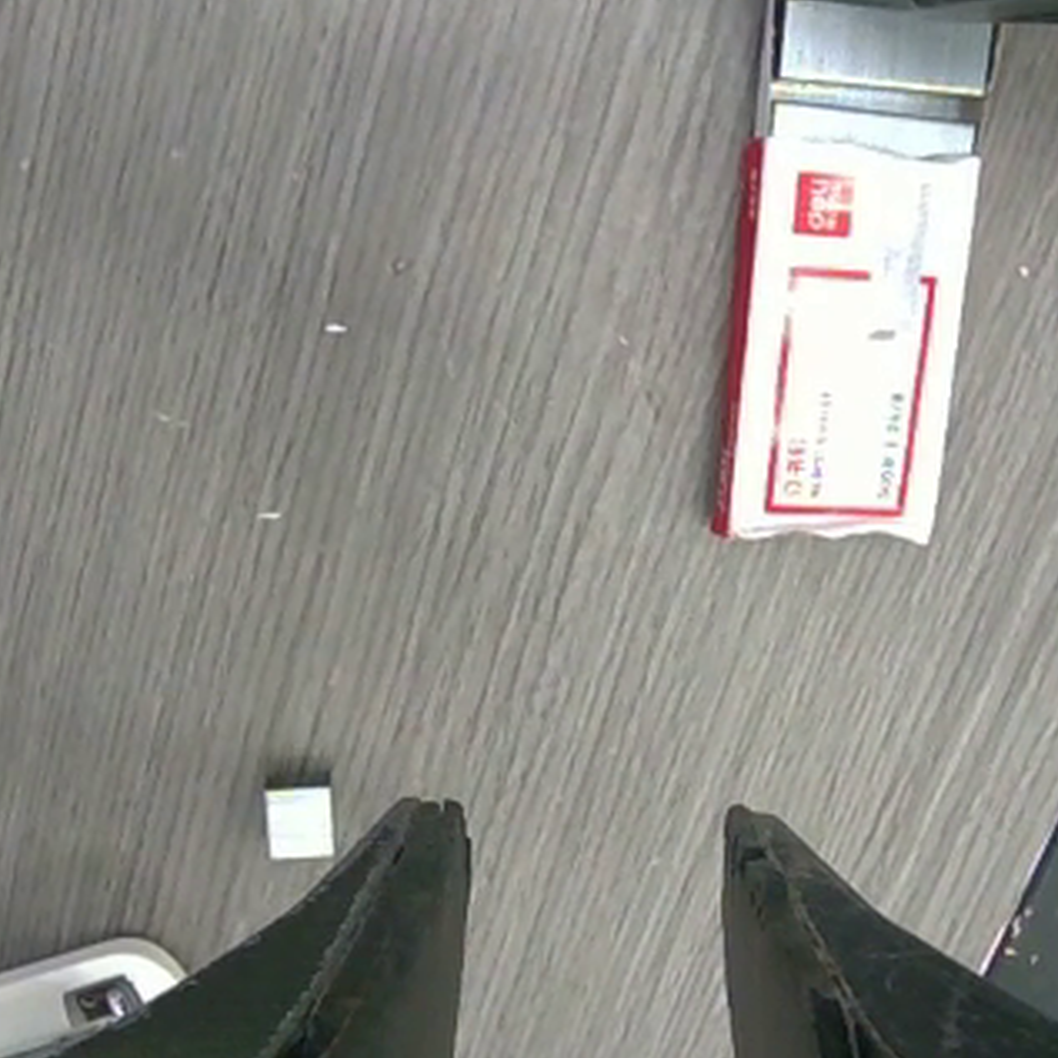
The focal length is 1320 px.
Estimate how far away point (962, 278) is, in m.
0.23
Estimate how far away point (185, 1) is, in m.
0.20
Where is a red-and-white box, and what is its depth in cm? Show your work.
Location: (856, 231)
Endpoints: (830, 536), (863, 147)
Size in pixels = √((863 − 830)² + (536 − 147)²) = 390 px
True size ≈ 6.6 cm
Depth = focal length × true size / size in pixels = 1320 × 6.6 / 390 = 22.3 cm
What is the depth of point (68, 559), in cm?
22.7
